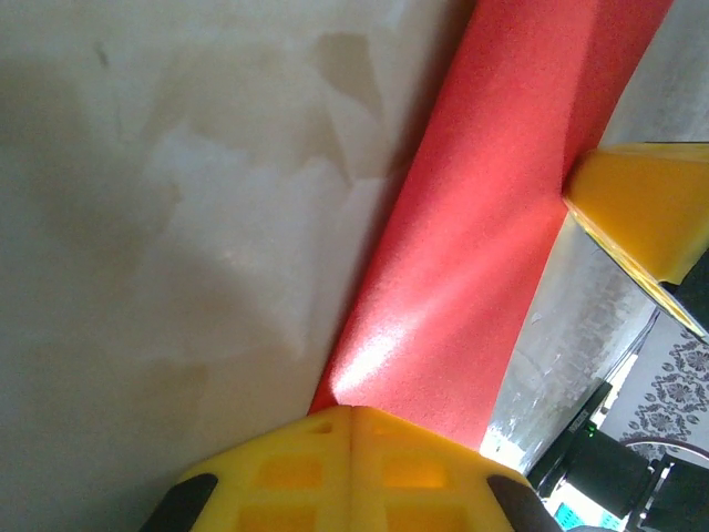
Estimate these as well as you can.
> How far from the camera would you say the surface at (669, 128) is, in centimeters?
19.8cm
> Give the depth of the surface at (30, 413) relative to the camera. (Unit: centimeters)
4.6cm
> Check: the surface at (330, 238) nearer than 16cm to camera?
Yes
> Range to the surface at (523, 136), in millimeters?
97mm
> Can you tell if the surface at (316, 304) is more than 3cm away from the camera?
Yes
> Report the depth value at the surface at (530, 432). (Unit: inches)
11.0in
